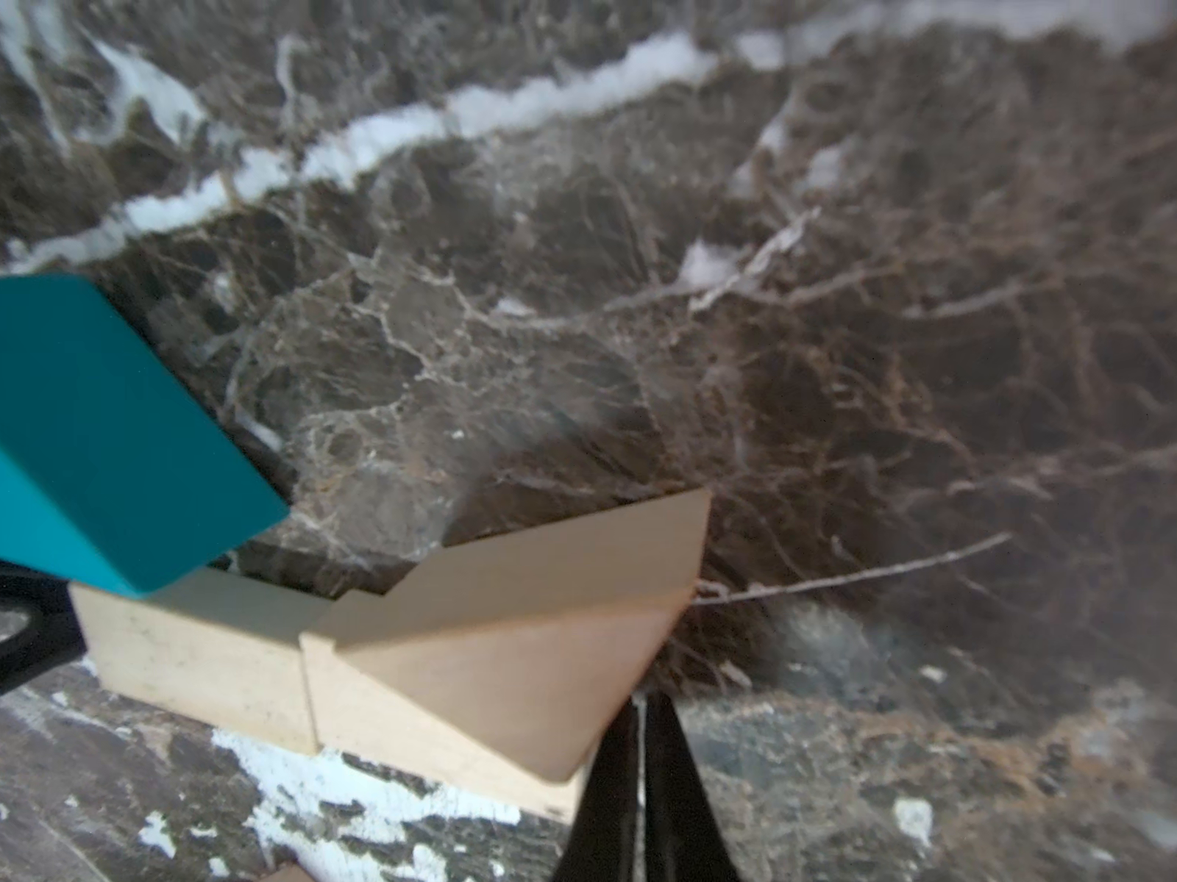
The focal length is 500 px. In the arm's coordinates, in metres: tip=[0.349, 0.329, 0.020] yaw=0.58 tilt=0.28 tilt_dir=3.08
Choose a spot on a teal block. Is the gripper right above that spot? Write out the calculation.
Teal block: at (95, 482)
Spot straight below the gripper: (649, 690)
Error right in the image ≈ -0.088 m
Error up in the image ≈ 0.046 m
Image right, in the arm's axes = (cos(yaw), sin(yaw)) = (cos(0.58), sin(0.58)) = (0.836, 0.548)
Image up, in the arm's axes = (-sin(yaw), cos(yaw)) = (-0.548, 0.836)
Move = error right × image right + error up × image up = -0.088 × (0.836, 0.548) + 0.046 × (-0.548, 0.836) = (-0.099, -0.010) m
Goal = tip + move = (0.349, 0.329) + (-0.099, -0.010) = (0.250, 0.319) m
Distance to move = √((-0.099)² + (-0.010)²) = 0.100 m
Lined up (within 0.02 m)? 0.100 ≥ 0.02, so no
